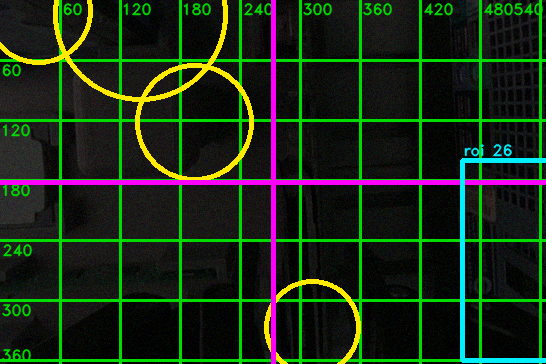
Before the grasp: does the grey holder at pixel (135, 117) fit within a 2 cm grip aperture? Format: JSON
{"value": false}
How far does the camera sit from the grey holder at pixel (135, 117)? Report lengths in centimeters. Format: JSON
{"value_cm": 11.0}
